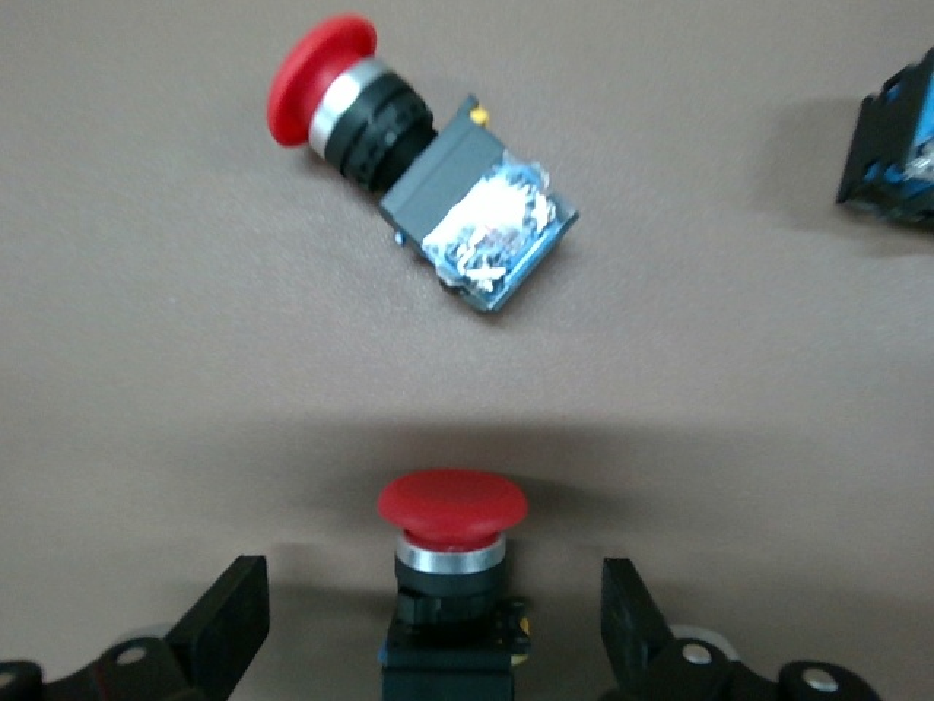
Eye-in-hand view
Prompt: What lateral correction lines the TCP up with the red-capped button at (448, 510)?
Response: Right: 5 millimeters.

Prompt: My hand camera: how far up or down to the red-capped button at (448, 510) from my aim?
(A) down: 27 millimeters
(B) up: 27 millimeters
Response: B

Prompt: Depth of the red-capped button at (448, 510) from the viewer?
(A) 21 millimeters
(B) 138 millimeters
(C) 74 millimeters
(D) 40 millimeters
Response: B

